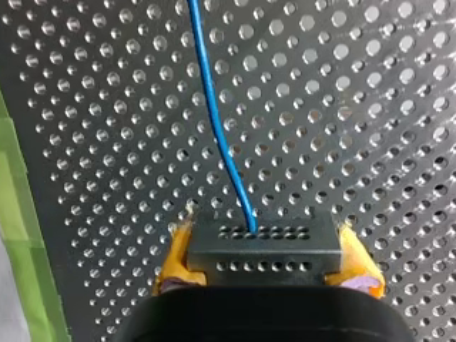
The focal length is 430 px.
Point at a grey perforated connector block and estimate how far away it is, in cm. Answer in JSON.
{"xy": [282, 255], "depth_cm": 11.3}
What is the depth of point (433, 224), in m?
0.31
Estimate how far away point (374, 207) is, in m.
0.31
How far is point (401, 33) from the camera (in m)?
0.27
